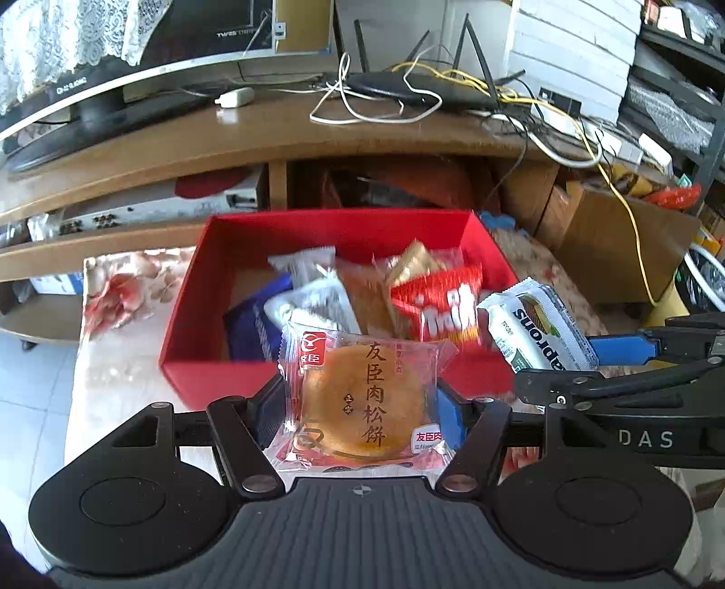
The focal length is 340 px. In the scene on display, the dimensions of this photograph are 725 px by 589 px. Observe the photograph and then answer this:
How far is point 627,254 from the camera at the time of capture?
46.2 centimetres

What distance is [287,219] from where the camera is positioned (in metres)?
0.328

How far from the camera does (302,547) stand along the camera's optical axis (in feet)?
0.143

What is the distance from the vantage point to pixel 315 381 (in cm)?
13.2

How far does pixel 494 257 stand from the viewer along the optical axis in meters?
0.308

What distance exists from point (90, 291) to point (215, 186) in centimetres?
20.8

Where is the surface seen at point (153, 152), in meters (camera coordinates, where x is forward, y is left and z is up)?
(0.304, 0.237, 0.175)

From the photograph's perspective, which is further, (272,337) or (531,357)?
(272,337)

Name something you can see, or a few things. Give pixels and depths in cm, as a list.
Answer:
- monitor (135, 68): 34.4 cm
- red box (217, 376): 20.0 cm
- router (419, 82): 44.9 cm
- wafer pack (535, 328): 16.4 cm
- wooden desk (226, 140): 31.6 cm
- red Trolli bag (447, 308): 27.2 cm

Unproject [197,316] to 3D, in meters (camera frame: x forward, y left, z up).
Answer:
(0.256, 0.136, -0.009)

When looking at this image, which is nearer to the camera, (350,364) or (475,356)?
(350,364)

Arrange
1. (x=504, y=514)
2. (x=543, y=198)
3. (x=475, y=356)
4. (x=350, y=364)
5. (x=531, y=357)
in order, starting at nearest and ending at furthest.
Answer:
(x=504, y=514), (x=350, y=364), (x=531, y=357), (x=475, y=356), (x=543, y=198)

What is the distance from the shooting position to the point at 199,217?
14.19 inches

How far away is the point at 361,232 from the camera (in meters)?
0.350

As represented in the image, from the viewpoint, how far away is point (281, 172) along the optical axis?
14.03 inches

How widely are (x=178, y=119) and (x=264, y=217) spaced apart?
267 millimetres

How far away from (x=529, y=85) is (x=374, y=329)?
702mm

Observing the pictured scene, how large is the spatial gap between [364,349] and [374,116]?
0.359 meters
